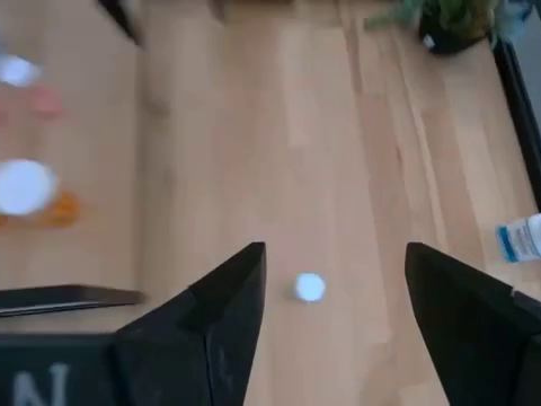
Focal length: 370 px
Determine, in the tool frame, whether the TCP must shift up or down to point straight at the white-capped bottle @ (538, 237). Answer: Go down.
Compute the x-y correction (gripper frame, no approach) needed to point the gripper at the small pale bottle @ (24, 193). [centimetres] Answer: The gripper should go 22.1 centimetres to the left and 3.8 centimetres down.
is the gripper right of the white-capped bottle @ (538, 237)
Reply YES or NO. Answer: NO
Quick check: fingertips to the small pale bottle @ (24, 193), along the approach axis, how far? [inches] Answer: About 6.5 inches along the axis.
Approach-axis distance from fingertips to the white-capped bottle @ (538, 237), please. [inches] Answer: About 10.7 inches along the axis.
